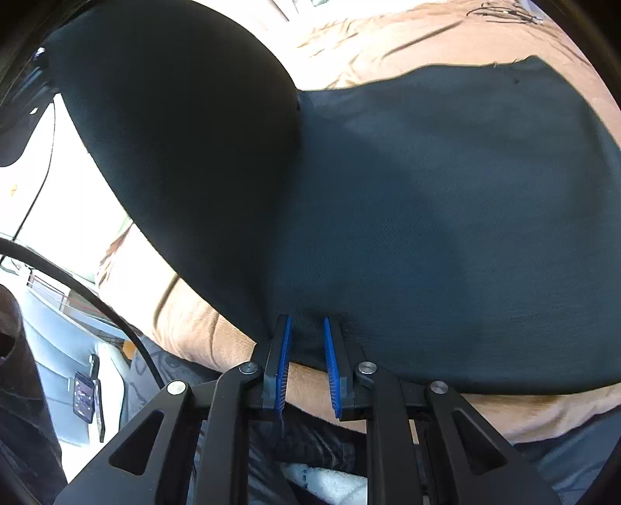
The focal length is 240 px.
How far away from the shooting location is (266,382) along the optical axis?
0.234 feet

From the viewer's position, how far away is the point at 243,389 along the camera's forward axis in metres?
0.067

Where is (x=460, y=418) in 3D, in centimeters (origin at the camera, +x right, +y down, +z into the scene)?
(4.4, 4.5, 5.1)

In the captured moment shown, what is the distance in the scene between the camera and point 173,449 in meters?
0.041

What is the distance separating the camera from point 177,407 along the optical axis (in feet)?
0.176

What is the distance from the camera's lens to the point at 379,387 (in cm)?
6.6

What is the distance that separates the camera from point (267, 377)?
73mm

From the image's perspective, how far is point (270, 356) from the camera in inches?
3.25

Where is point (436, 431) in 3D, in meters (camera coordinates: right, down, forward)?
(0.034, 0.045, 0.048)

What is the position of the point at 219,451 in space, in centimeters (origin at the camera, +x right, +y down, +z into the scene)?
(-2.1, 4.4, 4.2)

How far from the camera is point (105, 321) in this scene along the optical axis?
0.603m

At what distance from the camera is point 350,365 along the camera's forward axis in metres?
0.079
